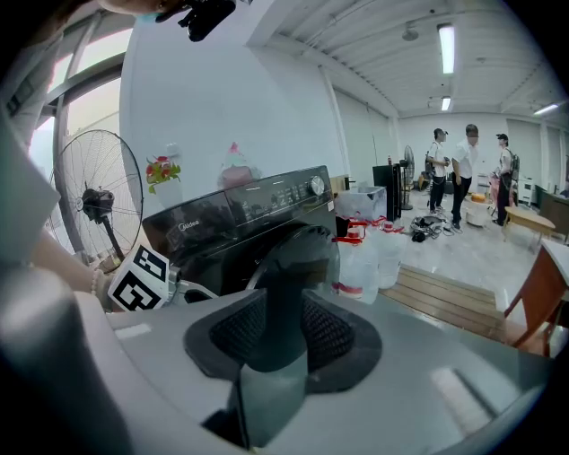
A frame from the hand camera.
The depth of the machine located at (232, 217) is 31.0 cm.
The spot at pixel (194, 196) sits 86.5 cm from the camera.
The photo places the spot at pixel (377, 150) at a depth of 267.3 cm.
